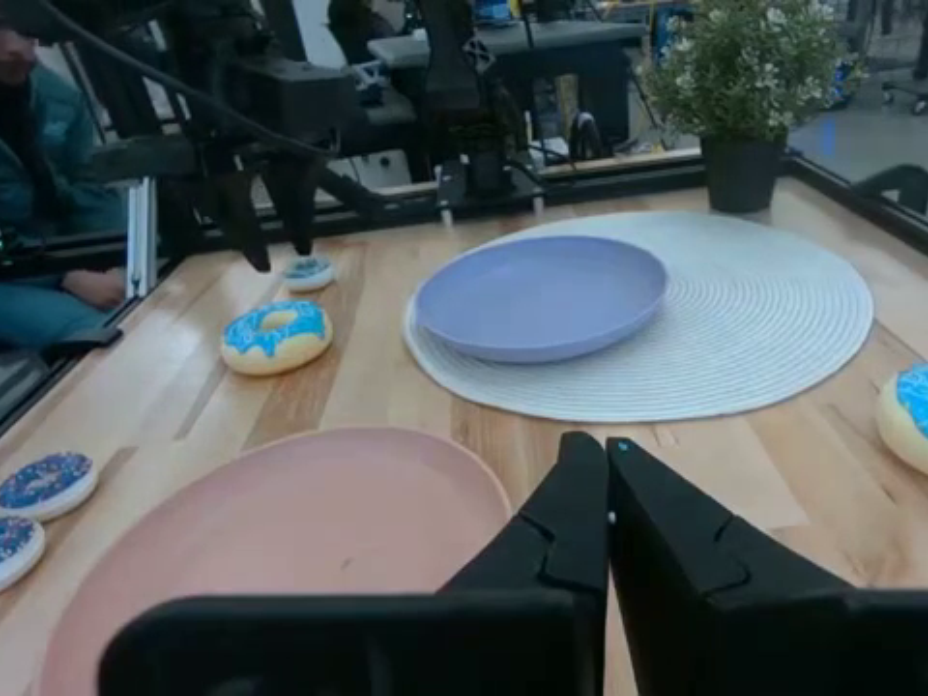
To centre the dark blue sprinkled donut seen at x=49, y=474 in view, should the wrist camera pan right or left?
a: left
b: right
-> a: left
If this photo were flipped horizontally, which side would the dark blue sprinkled donut be on, right or left?
a: right
b: left
-> a: right
